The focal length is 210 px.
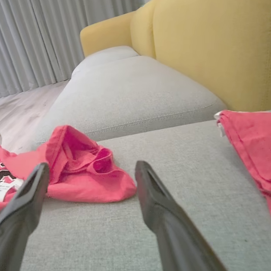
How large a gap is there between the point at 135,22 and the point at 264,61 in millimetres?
1865

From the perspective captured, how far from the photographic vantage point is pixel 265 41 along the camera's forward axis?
1.640 feet

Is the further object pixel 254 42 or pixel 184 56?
pixel 184 56

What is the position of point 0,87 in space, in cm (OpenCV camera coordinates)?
(-232.6, -86.6, 338.6)

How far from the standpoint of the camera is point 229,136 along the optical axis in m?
0.261

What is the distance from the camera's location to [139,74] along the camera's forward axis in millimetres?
890

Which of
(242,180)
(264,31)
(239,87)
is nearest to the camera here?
(242,180)

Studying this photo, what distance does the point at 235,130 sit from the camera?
0.260 m

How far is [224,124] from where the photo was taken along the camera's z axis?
27.0cm

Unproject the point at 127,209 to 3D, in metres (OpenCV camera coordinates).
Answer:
(-0.008, 0.077, 0.221)

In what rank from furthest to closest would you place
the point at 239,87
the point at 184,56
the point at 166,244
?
the point at 184,56
the point at 239,87
the point at 166,244

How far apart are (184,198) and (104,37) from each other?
9.145ft

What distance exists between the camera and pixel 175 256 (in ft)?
0.237

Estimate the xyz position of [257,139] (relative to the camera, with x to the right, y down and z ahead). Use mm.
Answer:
(120, 5, 243)

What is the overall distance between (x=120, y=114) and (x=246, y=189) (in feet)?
1.311

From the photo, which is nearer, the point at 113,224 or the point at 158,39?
the point at 113,224

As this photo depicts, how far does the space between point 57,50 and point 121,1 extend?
1.178 m

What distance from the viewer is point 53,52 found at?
10.972 ft

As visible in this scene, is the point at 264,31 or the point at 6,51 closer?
the point at 264,31

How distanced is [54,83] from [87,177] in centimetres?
362.8

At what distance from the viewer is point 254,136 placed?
0.809 ft

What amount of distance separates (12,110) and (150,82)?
2265mm

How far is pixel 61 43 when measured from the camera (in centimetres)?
331.3
